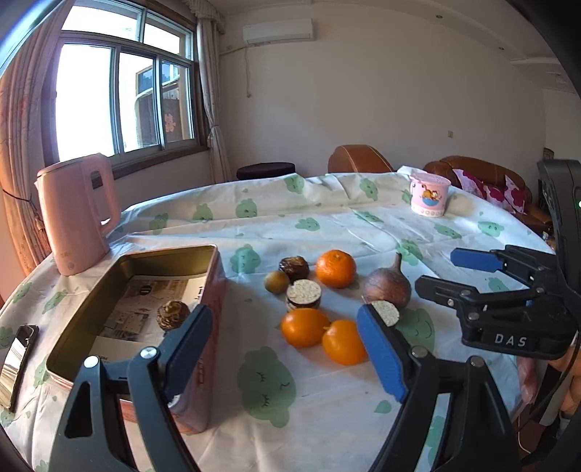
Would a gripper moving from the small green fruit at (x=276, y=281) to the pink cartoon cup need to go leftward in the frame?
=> no
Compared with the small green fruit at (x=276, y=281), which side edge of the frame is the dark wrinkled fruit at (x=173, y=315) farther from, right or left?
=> right
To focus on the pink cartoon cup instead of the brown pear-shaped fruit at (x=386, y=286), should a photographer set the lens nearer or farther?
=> farther
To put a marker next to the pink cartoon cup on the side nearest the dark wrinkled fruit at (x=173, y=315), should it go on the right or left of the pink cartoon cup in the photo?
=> left
